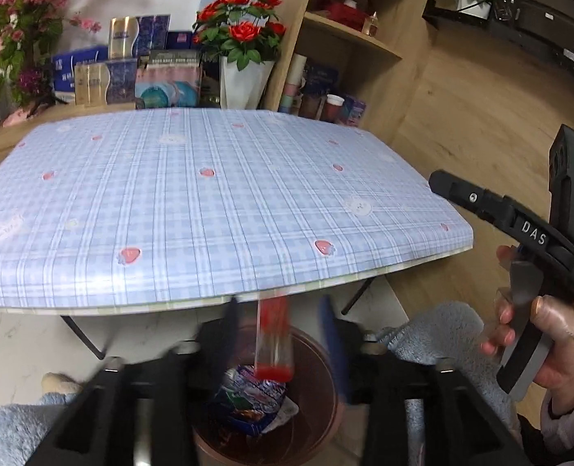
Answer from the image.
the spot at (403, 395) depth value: 60 mm
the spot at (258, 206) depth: 382 mm
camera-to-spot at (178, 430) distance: 43 mm
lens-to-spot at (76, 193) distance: 293 mm
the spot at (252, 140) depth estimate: 554 mm
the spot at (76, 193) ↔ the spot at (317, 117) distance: 829 mm
